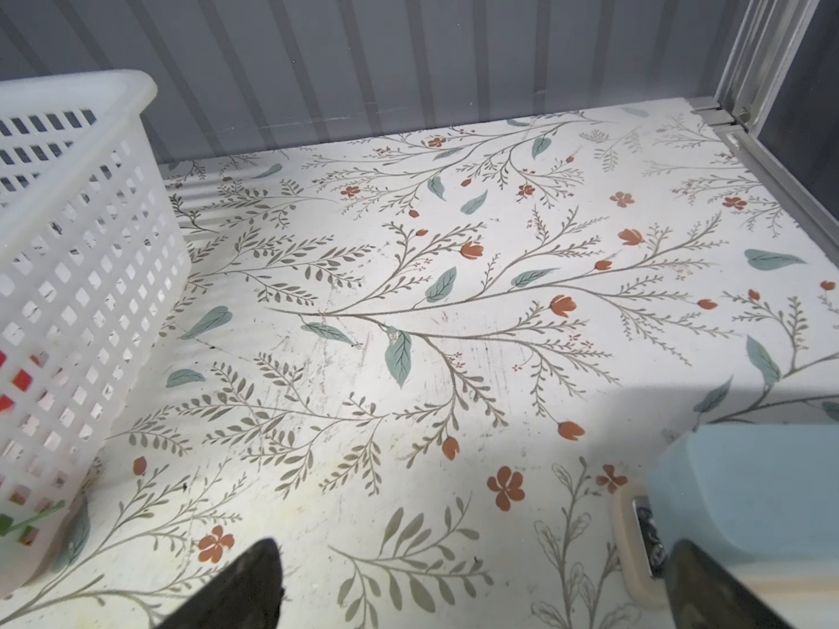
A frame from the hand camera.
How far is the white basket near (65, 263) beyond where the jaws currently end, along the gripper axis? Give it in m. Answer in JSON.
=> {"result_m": 0.100}
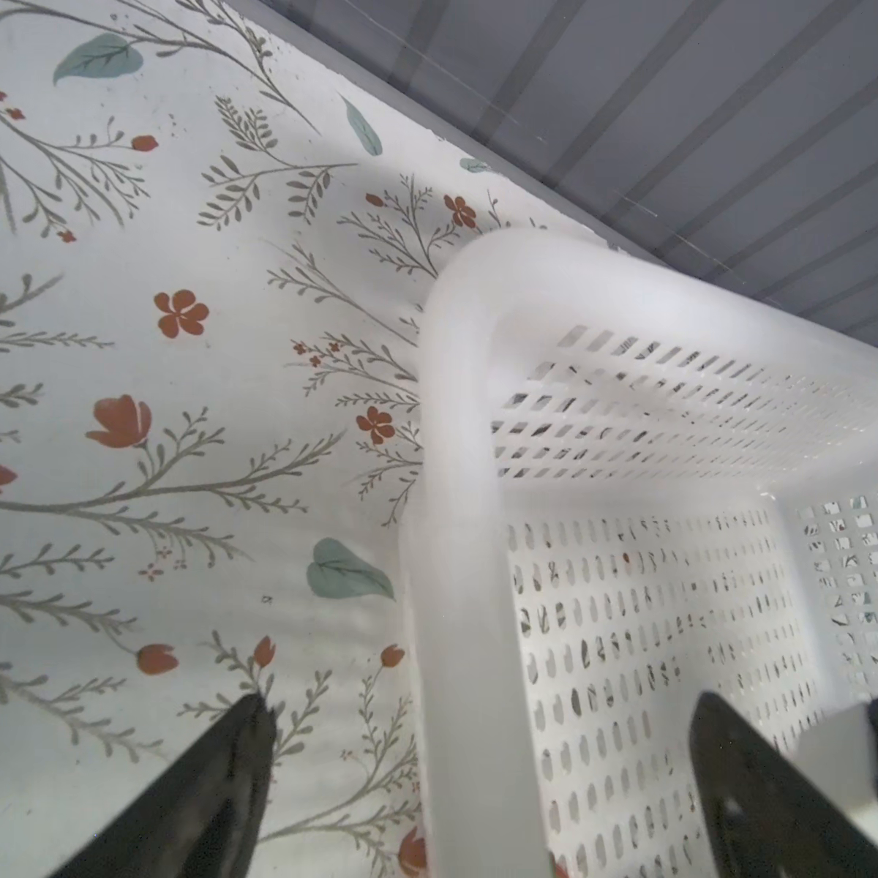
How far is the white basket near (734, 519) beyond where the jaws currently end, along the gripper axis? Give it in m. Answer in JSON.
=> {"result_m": 0.189}
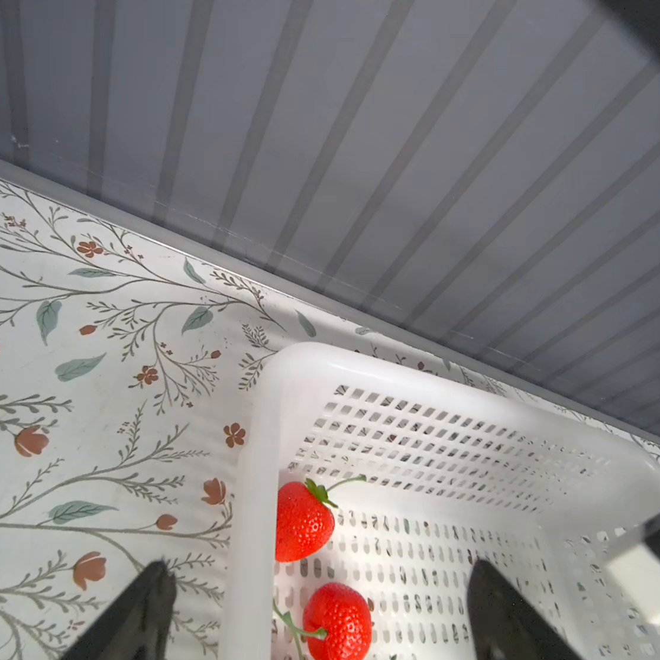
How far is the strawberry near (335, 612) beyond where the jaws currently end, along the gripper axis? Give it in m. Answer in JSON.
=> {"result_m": 0.069}
